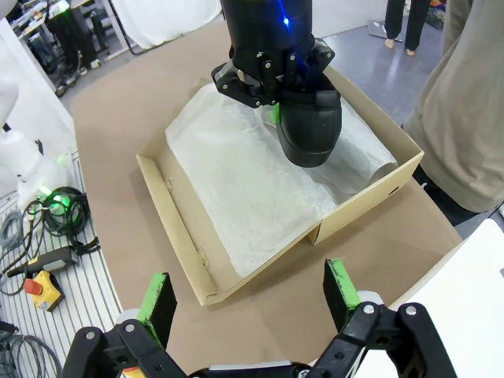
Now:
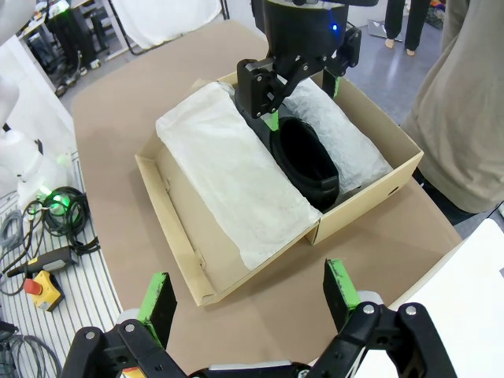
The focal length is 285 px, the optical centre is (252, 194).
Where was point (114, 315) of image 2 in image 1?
[114, 315]
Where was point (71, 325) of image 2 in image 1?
[71, 325]
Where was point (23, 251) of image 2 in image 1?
[23, 251]
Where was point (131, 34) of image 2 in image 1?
[131, 34]
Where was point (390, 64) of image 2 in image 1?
[391, 64]
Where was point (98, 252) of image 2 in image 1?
[98, 252]
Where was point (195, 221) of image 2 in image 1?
[196, 221]
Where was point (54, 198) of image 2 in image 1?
[54, 198]
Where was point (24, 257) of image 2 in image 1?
[24, 257]
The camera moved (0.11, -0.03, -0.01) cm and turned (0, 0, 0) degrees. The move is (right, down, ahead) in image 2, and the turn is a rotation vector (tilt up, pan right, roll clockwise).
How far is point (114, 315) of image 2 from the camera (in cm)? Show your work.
Same point in image 1: (114, 315)
Lens distortion: too large to triangulate
Estimated depth ≈ 56.9 cm
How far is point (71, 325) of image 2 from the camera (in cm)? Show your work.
Same point in image 1: (71, 325)
Lens distortion: too large to triangulate
Estimated depth ≈ 55.7 cm
